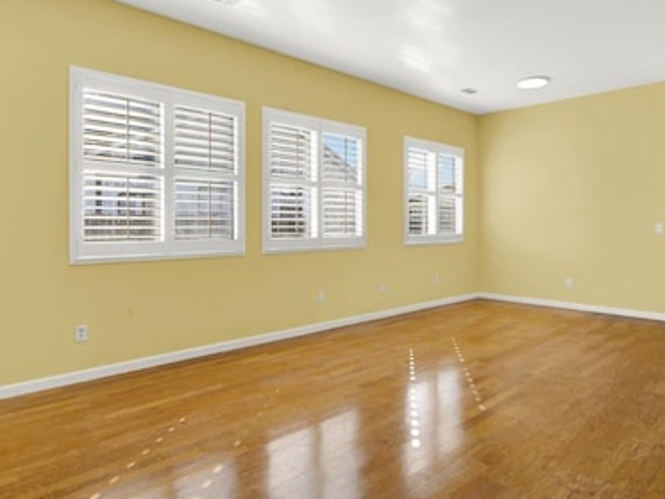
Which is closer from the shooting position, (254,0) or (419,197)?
(254,0)

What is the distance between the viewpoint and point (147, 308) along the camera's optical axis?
3900 mm

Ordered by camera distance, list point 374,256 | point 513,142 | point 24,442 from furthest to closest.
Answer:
1. point 513,142
2. point 374,256
3. point 24,442

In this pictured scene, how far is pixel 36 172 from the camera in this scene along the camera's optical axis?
3.35 metres

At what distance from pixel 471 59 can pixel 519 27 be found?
2.71 feet

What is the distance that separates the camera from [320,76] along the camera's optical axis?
16.5 feet

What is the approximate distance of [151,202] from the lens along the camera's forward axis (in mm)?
3870

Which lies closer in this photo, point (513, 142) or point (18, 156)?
point (18, 156)

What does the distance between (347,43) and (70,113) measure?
2451mm

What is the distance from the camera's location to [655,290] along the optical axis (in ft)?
18.2

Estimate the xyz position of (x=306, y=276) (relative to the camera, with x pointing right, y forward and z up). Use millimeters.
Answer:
(-265, 5000, -268)

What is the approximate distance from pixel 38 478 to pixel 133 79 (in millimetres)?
2822

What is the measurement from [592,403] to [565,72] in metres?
3.76

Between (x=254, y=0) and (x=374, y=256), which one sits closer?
(x=254, y=0)

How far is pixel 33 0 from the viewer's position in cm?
328

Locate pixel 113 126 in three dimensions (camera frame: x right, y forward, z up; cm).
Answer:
(-170, 366, 97)

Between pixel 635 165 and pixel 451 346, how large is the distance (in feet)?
11.4

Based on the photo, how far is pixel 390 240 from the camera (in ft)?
19.4

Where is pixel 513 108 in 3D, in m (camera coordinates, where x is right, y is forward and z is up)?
(2.70, 6.72, 2.11)

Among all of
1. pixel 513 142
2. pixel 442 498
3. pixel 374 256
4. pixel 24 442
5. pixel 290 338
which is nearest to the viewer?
pixel 442 498

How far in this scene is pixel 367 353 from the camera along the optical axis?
169 inches

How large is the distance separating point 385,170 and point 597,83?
2.80m

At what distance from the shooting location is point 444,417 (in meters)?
2.89
